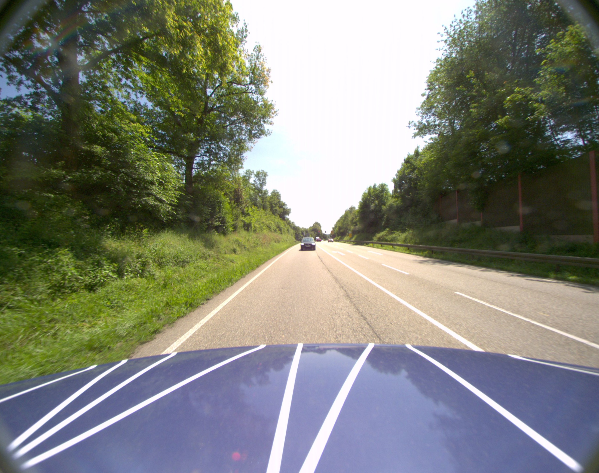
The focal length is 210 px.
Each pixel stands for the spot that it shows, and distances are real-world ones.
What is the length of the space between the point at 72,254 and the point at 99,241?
1039 mm

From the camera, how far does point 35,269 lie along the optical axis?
427cm

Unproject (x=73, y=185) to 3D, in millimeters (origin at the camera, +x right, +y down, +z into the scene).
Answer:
(-8205, -1912, 7583)

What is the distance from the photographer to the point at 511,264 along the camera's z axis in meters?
9.93

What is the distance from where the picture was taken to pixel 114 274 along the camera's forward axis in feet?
18.0

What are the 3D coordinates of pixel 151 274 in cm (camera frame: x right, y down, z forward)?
(-452, 107, 640)

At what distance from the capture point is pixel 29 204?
612 centimetres

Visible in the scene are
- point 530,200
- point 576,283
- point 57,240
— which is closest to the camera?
point 57,240

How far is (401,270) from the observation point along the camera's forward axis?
9602mm

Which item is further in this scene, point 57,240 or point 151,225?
point 151,225

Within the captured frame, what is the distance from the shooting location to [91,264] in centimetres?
509

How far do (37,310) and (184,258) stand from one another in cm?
503

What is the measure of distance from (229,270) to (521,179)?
1700 centimetres

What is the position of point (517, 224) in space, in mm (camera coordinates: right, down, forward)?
(13126, -887, 12757)

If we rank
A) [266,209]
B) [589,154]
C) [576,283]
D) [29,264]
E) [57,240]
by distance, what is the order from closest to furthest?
1. [29,264]
2. [57,240]
3. [576,283]
4. [589,154]
5. [266,209]

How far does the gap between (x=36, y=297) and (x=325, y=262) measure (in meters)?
11.2

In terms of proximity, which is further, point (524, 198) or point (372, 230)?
point (372, 230)

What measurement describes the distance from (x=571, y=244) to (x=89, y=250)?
18519 millimetres

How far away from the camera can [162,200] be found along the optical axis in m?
8.53

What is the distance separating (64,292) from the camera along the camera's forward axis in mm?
4322

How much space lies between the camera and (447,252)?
1554cm

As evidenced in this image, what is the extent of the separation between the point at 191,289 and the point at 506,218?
18388 millimetres

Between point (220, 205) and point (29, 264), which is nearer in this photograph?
point (29, 264)
